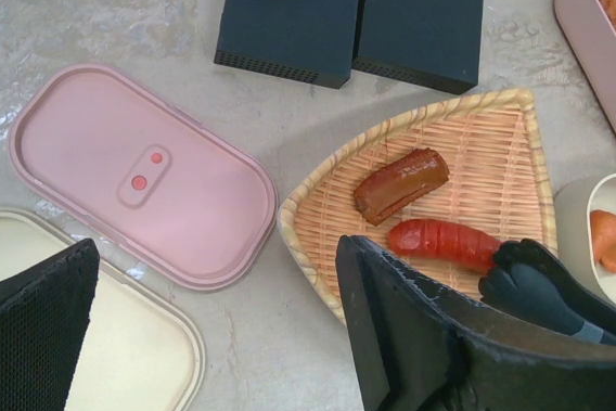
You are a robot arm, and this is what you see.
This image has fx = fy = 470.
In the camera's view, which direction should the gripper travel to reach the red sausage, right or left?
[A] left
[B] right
[B] right
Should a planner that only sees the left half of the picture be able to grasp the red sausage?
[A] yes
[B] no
[B] no
